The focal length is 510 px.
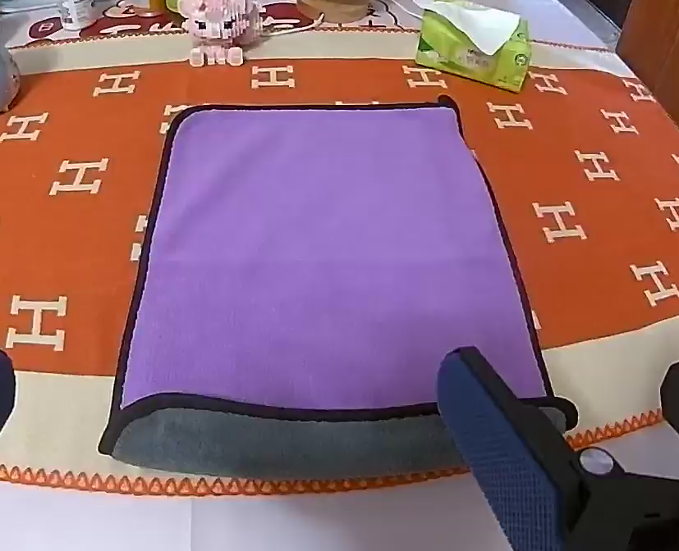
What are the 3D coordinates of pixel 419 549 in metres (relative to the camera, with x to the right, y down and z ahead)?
(0.057, 0.164, 0.271)

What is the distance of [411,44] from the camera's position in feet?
1.914

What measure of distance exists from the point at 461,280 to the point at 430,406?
11.1cm

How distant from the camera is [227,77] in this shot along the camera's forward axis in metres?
0.501

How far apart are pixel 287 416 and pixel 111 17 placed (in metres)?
0.576

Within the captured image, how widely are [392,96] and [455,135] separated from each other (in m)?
0.089

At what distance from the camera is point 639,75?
1.912 meters

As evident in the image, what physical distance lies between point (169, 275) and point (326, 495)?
18.7 centimetres

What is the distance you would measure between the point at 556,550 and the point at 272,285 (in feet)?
0.987

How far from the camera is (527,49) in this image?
0.497 m

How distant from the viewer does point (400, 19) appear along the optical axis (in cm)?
62.2

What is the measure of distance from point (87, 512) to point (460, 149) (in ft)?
1.380

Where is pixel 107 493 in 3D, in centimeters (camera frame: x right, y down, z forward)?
(-12.9, 13.6, 26.0)

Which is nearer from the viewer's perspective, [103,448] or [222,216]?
[103,448]

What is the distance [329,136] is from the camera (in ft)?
1.479

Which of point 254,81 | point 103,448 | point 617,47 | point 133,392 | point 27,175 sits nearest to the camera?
point 103,448

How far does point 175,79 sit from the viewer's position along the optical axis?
1.610 ft

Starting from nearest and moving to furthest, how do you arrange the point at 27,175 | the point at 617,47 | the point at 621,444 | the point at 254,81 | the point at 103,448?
the point at 103,448 < the point at 621,444 < the point at 27,175 < the point at 254,81 < the point at 617,47

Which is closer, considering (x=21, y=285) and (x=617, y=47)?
(x=21, y=285)

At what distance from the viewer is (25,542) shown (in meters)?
0.230

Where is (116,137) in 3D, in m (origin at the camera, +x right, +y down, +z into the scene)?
(-0.208, -0.129, 0.429)

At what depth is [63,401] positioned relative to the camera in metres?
0.285

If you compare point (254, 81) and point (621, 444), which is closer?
point (621, 444)
